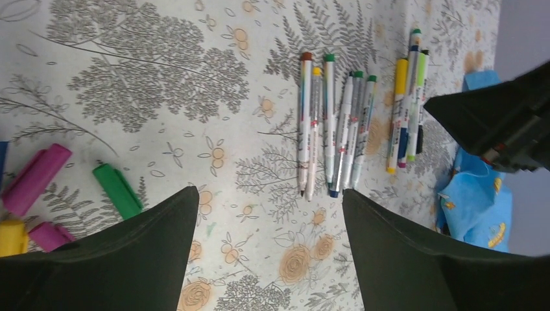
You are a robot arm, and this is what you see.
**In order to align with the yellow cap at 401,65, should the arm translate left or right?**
right

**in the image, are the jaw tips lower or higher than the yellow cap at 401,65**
lower

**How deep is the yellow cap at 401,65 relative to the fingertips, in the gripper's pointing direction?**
around 0.223 metres

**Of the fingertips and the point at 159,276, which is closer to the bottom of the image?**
the point at 159,276

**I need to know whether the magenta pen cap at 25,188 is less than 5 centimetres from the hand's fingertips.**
no

